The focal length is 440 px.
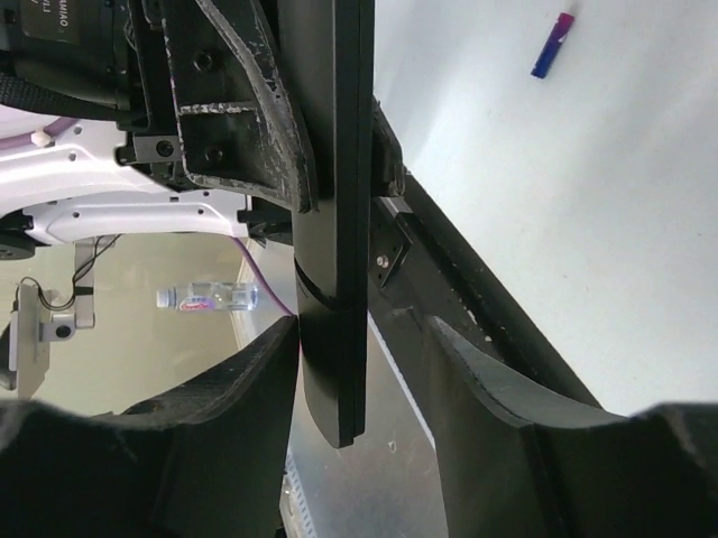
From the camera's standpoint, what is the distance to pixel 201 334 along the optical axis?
1551mm

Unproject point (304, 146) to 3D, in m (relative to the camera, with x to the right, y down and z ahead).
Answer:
(-0.013, -0.028, 0.098)

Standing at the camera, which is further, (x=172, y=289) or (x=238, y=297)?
(x=238, y=297)

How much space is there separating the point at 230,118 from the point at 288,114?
54 mm

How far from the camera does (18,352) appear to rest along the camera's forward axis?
591 mm

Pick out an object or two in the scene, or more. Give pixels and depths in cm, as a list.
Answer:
- blue battery (553, 45): 30.9 cm

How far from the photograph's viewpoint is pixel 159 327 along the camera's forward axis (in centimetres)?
146.5

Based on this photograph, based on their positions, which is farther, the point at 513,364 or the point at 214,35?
the point at 513,364

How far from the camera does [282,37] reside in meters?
0.106

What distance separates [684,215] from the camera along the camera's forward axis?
0.244 m

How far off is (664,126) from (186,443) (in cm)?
29.9

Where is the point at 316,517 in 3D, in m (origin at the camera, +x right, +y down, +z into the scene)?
(-0.069, 0.363, 0.642)

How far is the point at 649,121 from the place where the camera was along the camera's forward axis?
0.260 m

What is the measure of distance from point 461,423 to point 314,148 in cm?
6.9

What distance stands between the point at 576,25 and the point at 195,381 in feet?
1.113

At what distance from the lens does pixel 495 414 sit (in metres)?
0.068

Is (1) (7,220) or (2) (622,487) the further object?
(1) (7,220)

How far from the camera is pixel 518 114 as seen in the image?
0.342m
